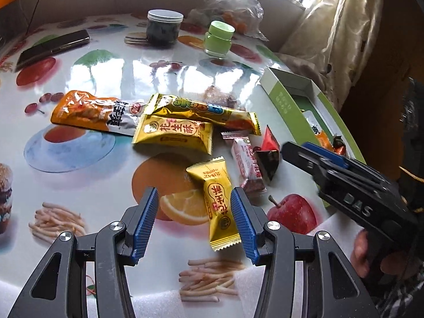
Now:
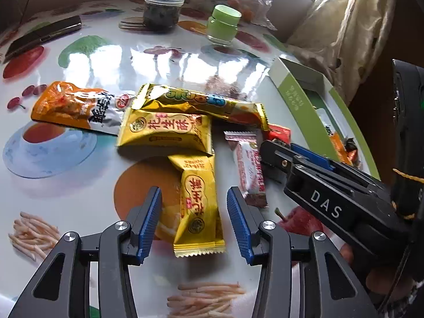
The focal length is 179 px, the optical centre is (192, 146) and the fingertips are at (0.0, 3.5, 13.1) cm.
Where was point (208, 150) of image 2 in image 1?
[209, 150]
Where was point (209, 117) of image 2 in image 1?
[211, 124]
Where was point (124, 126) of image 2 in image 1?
[140, 127]
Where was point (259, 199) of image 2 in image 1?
[257, 184]
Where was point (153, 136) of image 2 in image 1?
[163, 137]
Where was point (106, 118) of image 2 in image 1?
[122, 122]
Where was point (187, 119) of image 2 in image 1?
[192, 124]
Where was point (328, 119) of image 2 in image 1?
[316, 120]
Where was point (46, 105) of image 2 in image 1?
[66, 110]
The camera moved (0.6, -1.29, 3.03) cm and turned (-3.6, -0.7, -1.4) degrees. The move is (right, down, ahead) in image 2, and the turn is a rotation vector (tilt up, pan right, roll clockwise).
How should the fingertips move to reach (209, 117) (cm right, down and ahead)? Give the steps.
In image 1: (211, 124)
Lens distortion: small
Without the rotation = (211, 124) rotated by (3.6, 0.7, 1.4) degrees = (214, 113)
Shift in x = 214 - 209 = 5 px, too small to triangulate
Depth by eye ≈ 15.8 cm
Right of the camera = (x - centre x) * depth / focal length = (209 - 192) * 15.8 / 179 = 1.5 cm
Down from the camera = (y - centre y) * depth / focal length = (117 - 146) * 15.8 / 179 = -2.6 cm
Offset = (right, down, depth) - fingertips = (1.5, -2.6, 15.8) - (0.0, 3.5, 13.1) = (1.5, -6.1, 2.7) cm
Between the fingers? no
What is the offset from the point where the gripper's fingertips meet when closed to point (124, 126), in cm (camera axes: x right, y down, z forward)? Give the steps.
In image 1: (140, 127)
Lens distortion: small
Without the rotation = (140, 127) rotated by (3.6, 0.7, 1.4) degrees = (143, 114)
Shift in x = 143 - 124 = 19 px
Pixels from centre = 143 - 192 = -49 px
Depth = (focal length * move right - pixels from centre * move ahead) / shift = (179 * 0.6 - (-49) * 3.03) / 19 = (107.4 - (-148.47)) / 19 = 255.87 / 19 = 13.5 cm
Right of the camera ≈ -5.4 cm
Down from the camera ≈ -1.6 cm
Offset = (right, down, depth) - fingertips = (-5.4, -1.6, 13.5) - (0.0, 3.5, 13.1) = (-5.4, -5.1, 0.4) cm
Between the fingers? no
